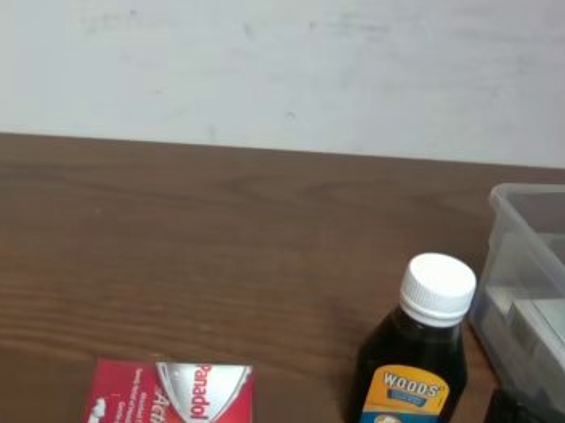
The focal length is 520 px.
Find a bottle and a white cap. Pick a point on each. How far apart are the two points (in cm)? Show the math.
Bottle: pixel (410, 366), depth ≈ 24.6 cm
White cap: pixel (438, 282), depth ≈ 22.9 cm
Difference in the image plane ≈ 4.2 cm
Depth difference = 24.6 - 22.9 = 1.7 cm
Total distance = √(difference in the image plane² + depth difference²) = √(4.2² + 1.7²) = 4.5 cm
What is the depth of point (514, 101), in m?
0.57
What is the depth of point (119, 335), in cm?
35.1
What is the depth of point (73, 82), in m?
0.60
